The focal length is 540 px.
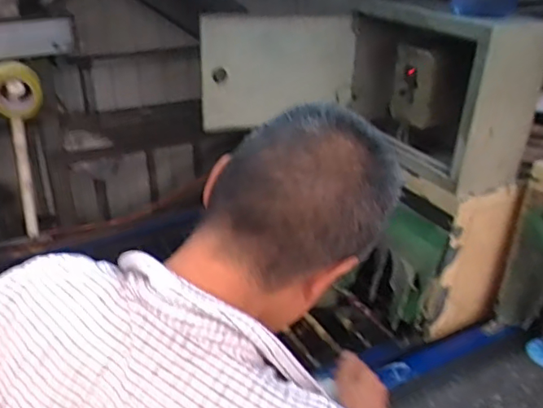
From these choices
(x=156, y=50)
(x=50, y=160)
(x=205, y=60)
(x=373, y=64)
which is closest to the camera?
(x=205, y=60)

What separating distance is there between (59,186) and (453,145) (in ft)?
3.87

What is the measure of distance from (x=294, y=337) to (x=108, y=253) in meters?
0.67

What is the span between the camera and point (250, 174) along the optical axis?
50.9cm

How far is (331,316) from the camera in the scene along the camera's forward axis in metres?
1.41

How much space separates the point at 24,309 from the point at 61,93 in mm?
1851

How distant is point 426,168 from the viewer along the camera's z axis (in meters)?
1.22

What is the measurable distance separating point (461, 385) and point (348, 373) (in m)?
0.30

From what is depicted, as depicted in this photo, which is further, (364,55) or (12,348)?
(364,55)

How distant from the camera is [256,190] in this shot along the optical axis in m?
0.50

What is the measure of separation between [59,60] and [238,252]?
1.89 m

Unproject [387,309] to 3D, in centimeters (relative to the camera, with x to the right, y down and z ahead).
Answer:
(29.9, 27.0, 139.0)

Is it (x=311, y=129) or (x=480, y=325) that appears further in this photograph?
(x=480, y=325)

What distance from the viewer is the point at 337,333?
1.34 meters

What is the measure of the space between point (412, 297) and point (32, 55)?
1.14 meters

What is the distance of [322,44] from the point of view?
1.38 meters

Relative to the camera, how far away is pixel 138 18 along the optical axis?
6.798ft

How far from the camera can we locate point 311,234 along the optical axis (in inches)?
19.52

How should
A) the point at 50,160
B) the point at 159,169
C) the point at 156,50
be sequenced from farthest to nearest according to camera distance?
the point at 159,169, the point at 156,50, the point at 50,160

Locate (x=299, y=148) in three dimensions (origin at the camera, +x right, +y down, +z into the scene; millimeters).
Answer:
(26, -53, 513)

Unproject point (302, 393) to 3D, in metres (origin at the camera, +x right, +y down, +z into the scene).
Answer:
(0.027, 0.163, 0.463)

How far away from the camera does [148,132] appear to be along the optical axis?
245.9cm

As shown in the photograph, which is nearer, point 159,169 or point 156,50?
point 156,50
